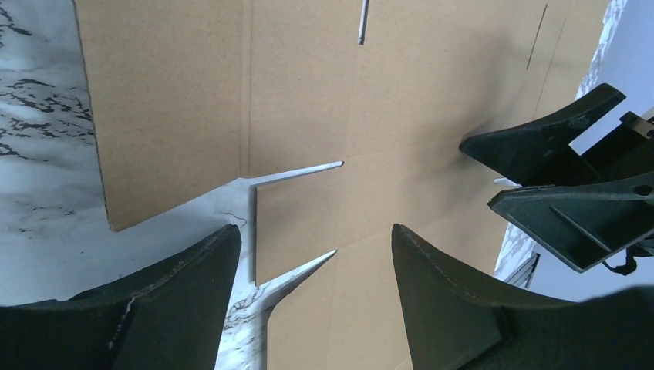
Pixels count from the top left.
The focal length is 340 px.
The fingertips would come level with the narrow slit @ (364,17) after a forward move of 3 inches.
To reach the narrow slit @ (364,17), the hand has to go right.
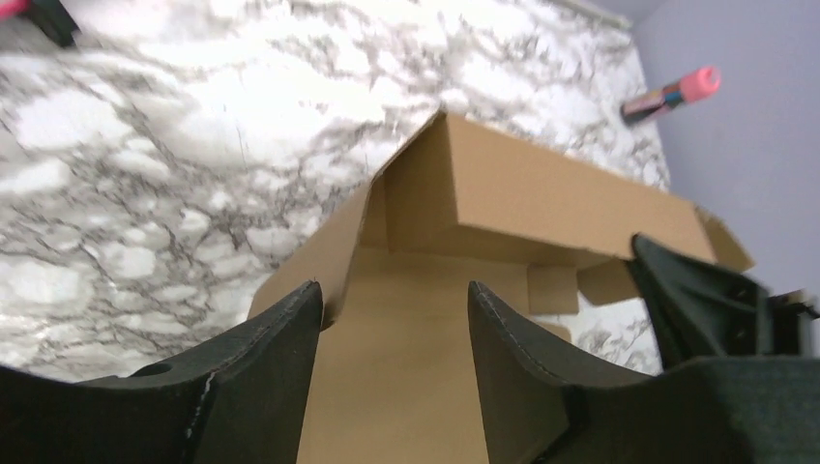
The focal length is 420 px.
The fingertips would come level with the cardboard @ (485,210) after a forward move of 2 inches.
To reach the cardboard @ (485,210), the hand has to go right.
